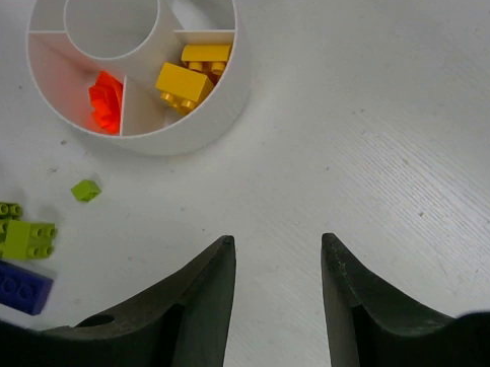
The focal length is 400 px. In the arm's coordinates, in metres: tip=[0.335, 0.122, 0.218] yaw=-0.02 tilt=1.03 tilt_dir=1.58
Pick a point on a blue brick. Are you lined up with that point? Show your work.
Blue brick: at (0, 282)
Going straight down, the gripper lands at: (298, 248)
Error right in the picture ≈ -0.254 m
Error up in the picture ≈ -0.027 m
Picture right, in the arm's axes = (cos(yaw), sin(yaw)) = (cos(-0.02), sin(-0.02)) = (1.000, -0.020)
Picture up, in the arm's axes = (-sin(yaw), cos(yaw)) = (0.020, 1.000)
Move = error right * picture right + error up * picture up = -0.254 * (1.000, -0.020) + (-0.027) * (0.020, 1.000) = (-0.255, -0.022) m
New position = tip + move = (0.335, 0.122) + (-0.255, -0.022) = (0.080, 0.100) m
Distance to move = sqrt((-0.255)^2 + (-0.022)^2) = 0.256 m
Lined up (within 0.02 m)? 0.256 >= 0.02, so no
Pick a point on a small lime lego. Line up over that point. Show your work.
Small lime lego: at (85, 189)
Going straight down, the gripper lands at: (298, 248)
Error right in the picture ≈ -0.178 m
Error up in the picture ≈ 0.050 m
Picture right, in the arm's axes = (cos(yaw), sin(yaw)) = (cos(-0.02), sin(-0.02)) = (1.000, -0.020)
Picture up, in the arm's axes = (-sin(yaw), cos(yaw)) = (0.020, 1.000)
Move = error right * picture right + error up * picture up = -0.178 * (1.000, -0.020) + 0.050 * (0.020, 1.000) = (-0.177, 0.054) m
New position = tip + move = (0.335, 0.122) + (-0.177, 0.054) = (0.158, 0.176) m
Distance to move = sqrt((-0.177)^2 + 0.054^2) = 0.185 m
Lined up before the move (within 0.02 m)? 0.185 >= 0.02, so no
